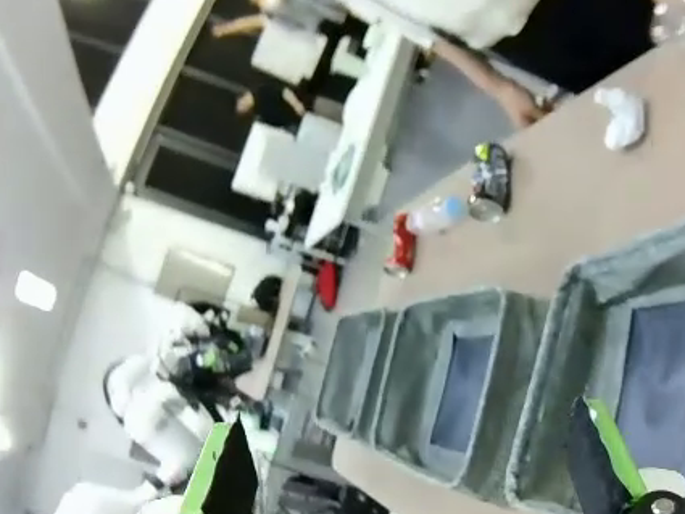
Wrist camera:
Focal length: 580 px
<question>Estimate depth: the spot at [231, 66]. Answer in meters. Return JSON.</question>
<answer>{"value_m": 6.44}</answer>
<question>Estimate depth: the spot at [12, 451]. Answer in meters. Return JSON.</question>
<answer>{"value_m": 4.54}</answer>
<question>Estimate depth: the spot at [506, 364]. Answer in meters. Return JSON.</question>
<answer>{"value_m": 0.57}</answer>
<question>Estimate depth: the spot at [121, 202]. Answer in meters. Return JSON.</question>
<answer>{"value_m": 6.31}</answer>
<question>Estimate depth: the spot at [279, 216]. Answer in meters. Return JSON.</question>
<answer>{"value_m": 5.76}</answer>
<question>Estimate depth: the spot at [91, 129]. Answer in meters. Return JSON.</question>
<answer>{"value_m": 4.65}</answer>
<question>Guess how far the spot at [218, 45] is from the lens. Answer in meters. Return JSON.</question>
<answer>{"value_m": 6.41}</answer>
